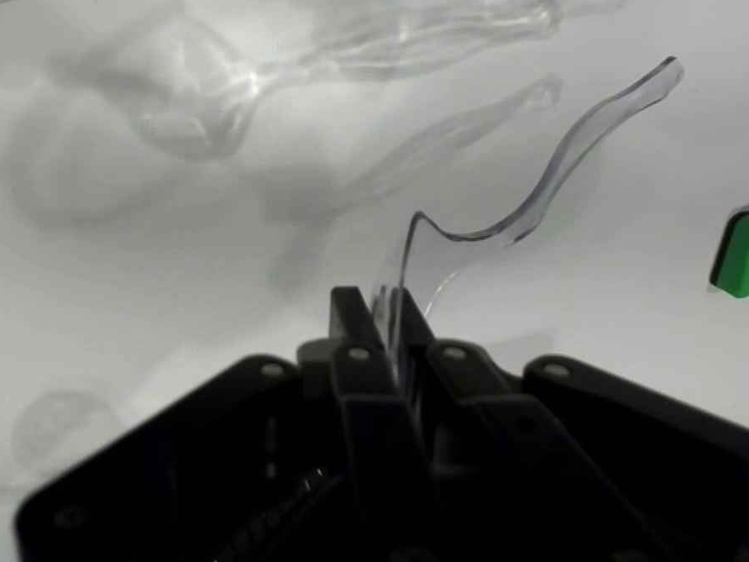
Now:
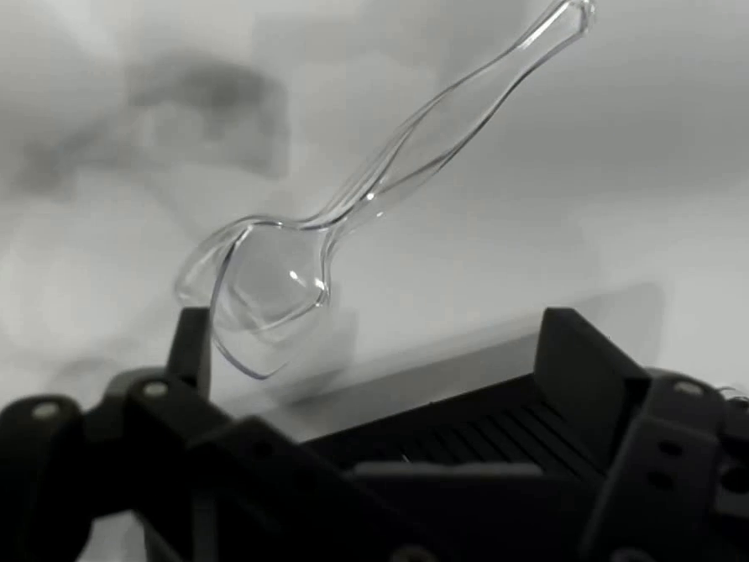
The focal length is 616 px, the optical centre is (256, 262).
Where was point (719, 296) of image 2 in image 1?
[606, 342]
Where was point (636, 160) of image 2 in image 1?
[540, 237]
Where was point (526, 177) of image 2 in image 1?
[445, 250]
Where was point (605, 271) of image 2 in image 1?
[510, 323]
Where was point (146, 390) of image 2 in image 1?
on the gripper
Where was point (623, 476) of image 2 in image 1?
on the gripper
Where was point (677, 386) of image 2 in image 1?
on the gripper
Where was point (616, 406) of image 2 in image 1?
on the gripper
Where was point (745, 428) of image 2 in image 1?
on the gripper
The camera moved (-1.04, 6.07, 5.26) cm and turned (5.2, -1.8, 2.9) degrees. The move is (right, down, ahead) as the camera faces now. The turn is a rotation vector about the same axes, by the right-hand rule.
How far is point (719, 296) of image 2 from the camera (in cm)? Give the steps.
Same point in image 1: (606, 342)
Lens distortion: small
With the camera's turn undone = (606, 342) rotated by (-5.2, 1.8, -2.9) degrees = (643, 383)
Disparity in y = 383 - 296 = 87 px
Pixels from centre = 383 - 262 = 121 px
Depth = (focal length * move down - pixels from centre * move ahead) / disparity = (616 * 6.07 - 121 * 5.26) / 87 = (3739.12 - 636.46) / 87 = 3102.66 / 87 = 35.7 cm
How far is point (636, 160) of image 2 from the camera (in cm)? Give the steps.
Same point in image 1: (540, 237)
Lens distortion: small
With the camera's turn undone = (540, 237) rotated by (-5.2, 1.8, -2.9) degrees = (563, 278)
Disparity in y = 278 - 160 = 118 px
Pixels from centre = 278 - 262 = 16 px
Depth = (focal length * move down - pixels from centre * move ahead) / disparity = (616 * 6.07 - 16 * 5.26) / 118 = (3739.12 - 84.16) / 118 = 3654.96 / 118 = 31.0 cm
